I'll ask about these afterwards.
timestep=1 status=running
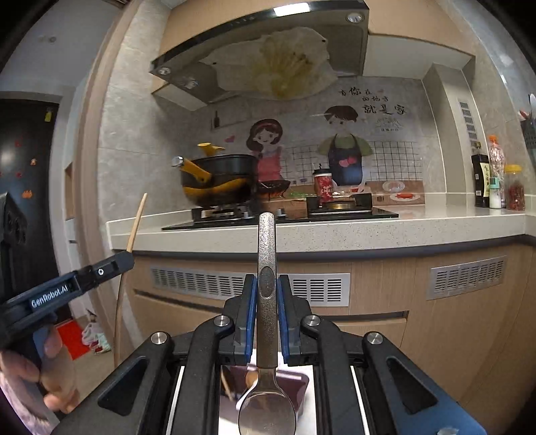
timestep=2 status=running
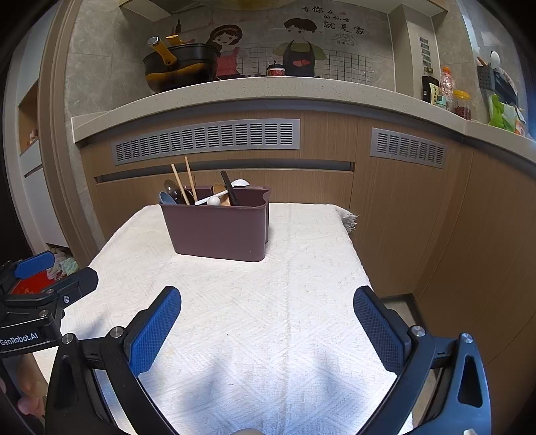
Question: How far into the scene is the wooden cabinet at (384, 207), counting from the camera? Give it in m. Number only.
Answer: 0.550

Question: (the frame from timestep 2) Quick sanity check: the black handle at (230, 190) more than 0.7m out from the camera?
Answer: Nope

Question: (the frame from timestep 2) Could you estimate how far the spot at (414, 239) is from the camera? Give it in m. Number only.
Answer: 0.594

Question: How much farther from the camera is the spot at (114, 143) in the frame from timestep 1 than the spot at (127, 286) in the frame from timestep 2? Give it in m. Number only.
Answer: 0.329

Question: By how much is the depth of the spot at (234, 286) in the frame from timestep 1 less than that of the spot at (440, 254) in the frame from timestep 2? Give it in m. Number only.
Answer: 0.090

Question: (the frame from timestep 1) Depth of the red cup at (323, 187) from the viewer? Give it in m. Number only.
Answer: 0.859

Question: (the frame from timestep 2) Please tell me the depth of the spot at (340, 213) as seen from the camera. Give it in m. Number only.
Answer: 0.541

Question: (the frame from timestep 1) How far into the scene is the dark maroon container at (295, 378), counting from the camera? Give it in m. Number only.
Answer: 0.270

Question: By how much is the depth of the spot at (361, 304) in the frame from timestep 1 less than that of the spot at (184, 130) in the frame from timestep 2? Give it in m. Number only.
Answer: 0.085

